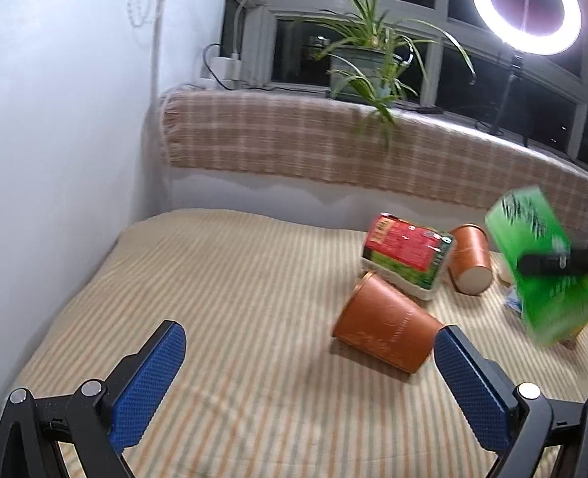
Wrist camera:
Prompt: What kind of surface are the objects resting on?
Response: They are on a flat surface covered with a beige striped cloth.

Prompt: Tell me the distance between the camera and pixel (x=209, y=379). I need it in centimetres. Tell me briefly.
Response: Pixel (x=209, y=379) sits about 22.1 centimeters away.

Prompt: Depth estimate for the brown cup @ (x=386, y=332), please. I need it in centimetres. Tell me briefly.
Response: It's 22.7 centimeters away.

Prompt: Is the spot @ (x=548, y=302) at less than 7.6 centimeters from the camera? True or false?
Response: false

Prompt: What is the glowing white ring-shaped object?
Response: A ring light

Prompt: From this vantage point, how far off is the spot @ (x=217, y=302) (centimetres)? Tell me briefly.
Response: 30.3 centimeters.

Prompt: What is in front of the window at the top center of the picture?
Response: A potted plant with long green leaves

